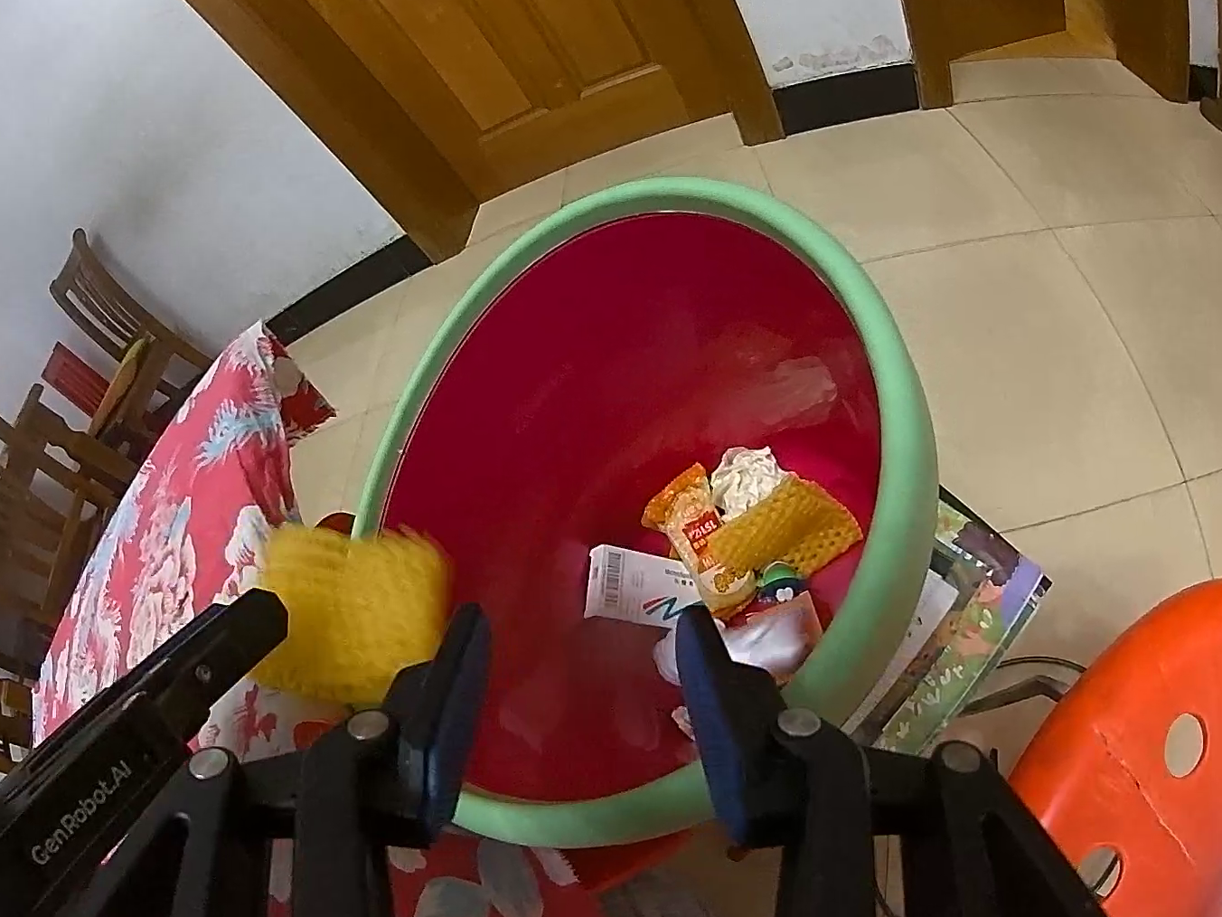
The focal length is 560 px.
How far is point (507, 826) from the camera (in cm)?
13.2
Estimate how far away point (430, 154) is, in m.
1.306
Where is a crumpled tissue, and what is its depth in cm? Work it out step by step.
Pixel: (747, 480)
Edges: (713, 502), (771, 453)
Span in pixels = √((771 − 713)² + (502 − 453)²) = 76 px
Real span ≈ 5.4 cm
Depth = focal length × real span ÷ span in pixels = 560 × 5.4 ÷ 76 = 39.8 cm
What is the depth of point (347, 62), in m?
1.017
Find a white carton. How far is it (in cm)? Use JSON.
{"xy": [634, 589], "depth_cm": 36.4}
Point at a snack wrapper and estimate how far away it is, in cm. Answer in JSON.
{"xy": [693, 530], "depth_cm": 37.3}
